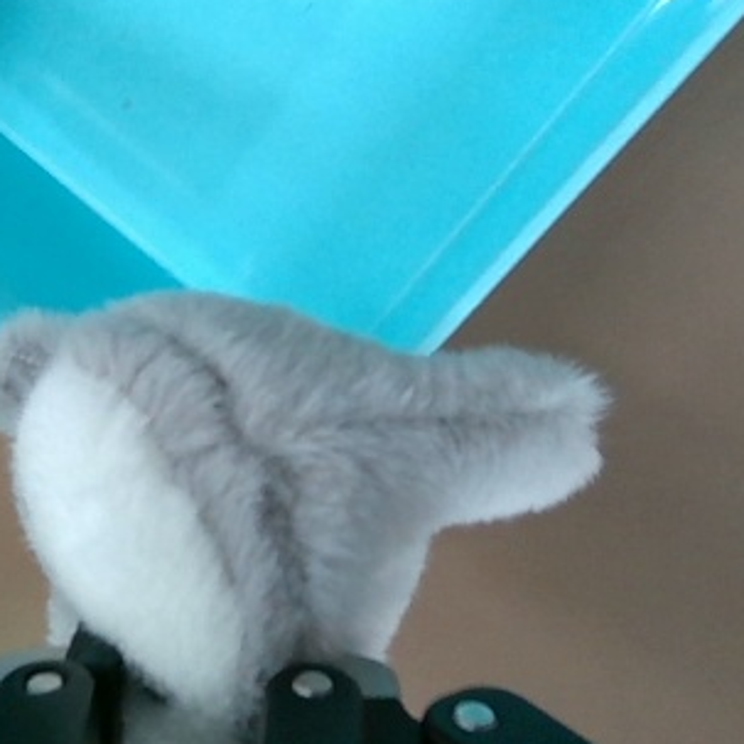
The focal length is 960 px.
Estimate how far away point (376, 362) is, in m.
0.14
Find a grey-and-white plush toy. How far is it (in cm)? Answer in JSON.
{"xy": [254, 499], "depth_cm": 12.5}
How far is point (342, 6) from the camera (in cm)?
34.2
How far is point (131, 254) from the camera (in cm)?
38.6
